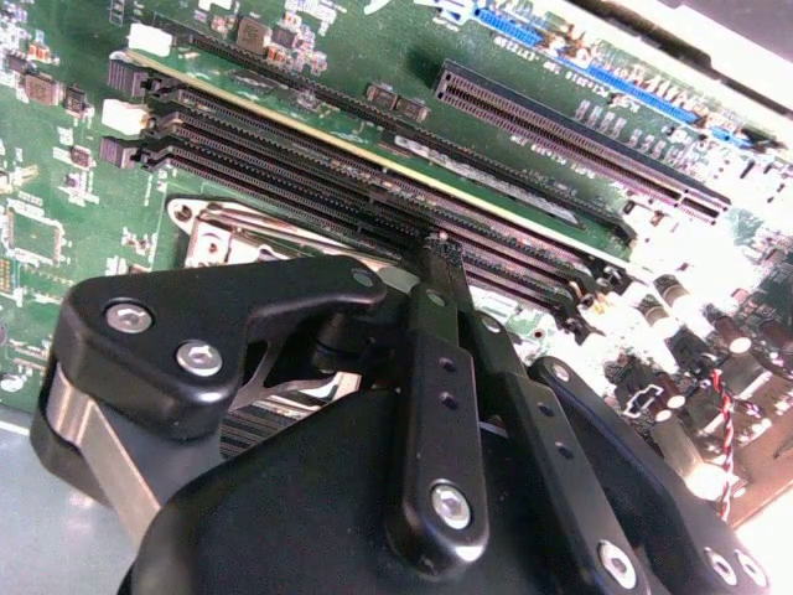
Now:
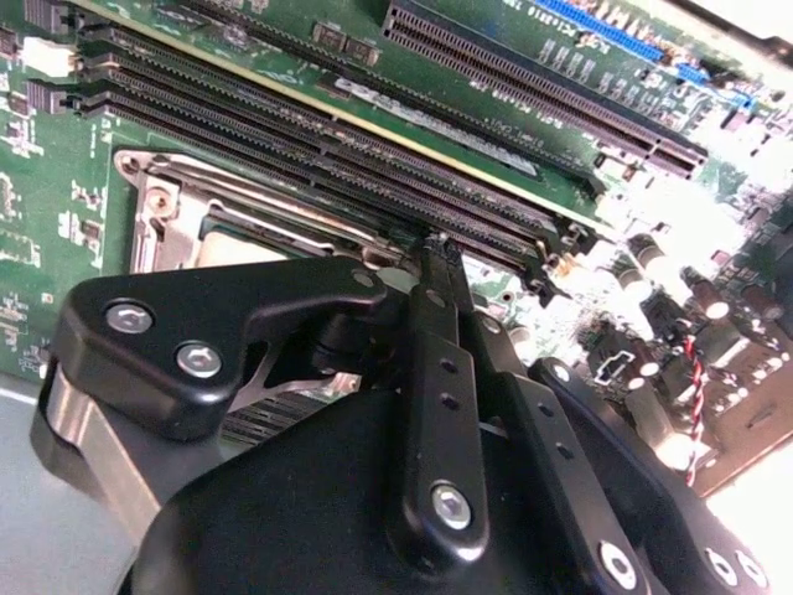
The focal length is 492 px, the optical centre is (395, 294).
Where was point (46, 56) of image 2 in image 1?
[123, 116]
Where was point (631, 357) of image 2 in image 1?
[659, 390]
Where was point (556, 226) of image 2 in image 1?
[590, 268]
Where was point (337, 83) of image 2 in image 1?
[396, 141]
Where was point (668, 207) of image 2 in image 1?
[691, 249]
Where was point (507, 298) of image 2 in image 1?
[538, 335]
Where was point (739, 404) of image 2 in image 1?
[763, 435]
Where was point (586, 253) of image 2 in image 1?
[620, 294]
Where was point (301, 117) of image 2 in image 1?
[351, 168]
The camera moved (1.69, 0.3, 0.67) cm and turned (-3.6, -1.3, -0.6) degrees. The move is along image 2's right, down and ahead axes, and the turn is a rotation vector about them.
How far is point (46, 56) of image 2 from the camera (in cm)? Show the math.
In image 1: (123, 116)
Lens distortion: small
Corrected for the turn = (123, 116) rotated by (3.6, 1.3, 0.6) degrees = (133, 80)
Shift in x = 133 - 46 = 87 px
Pixels from centre = 133 - 395 = -262 px
Depth = (focal length · move right - pixels from centre · move ahead) / shift = (492 · 1.69 - (-262) · 0.67) / 87 = (831.48 - (-175.54)) / 87 = 1007.02 / 87 = 11.6 cm
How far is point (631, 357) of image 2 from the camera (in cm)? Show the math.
In image 1: (659, 390)
Lens distortion: small
Corrected for the turn = (659, 390) rotated by (3.6, 1.3, 0.6) degrees = (670, 362)
Shift in x = 670 - 631 = 39 px
Pixels from centre = 670 - 395 = 275 px
Depth = (focal length · move right - pixels from centre · move ahead) / shift = (492 · 1.69 - 275 · 0.67) / 39 = (831.48 - 184.25) / 39 = 647.23 / 39 = 16.6 cm
